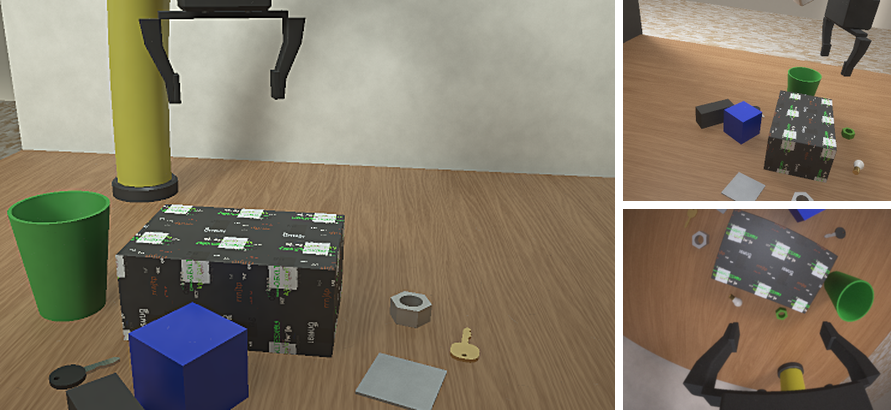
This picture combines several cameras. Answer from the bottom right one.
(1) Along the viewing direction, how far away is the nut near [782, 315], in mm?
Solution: I'd say 336 millimetres.
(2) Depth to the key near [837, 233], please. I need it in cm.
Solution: The camera is 23.2 centimetres from the key near [837, 233].
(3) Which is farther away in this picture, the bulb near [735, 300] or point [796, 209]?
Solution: The bulb near [735, 300], I'd say.
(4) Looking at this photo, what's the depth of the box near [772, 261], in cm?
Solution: 20.4 centimetres or so.
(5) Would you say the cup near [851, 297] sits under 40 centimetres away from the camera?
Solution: Yes
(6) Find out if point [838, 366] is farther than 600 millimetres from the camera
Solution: No
